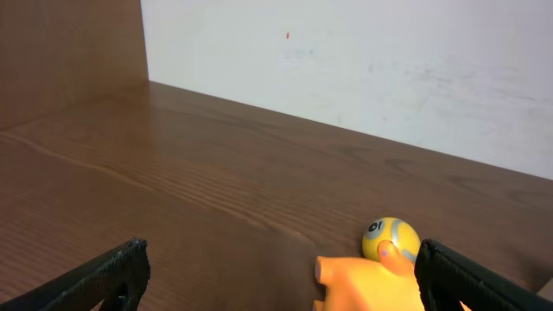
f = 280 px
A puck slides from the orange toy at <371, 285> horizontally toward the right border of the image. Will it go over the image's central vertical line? no
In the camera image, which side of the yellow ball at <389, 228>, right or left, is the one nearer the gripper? left
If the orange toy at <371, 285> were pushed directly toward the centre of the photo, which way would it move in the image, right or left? left
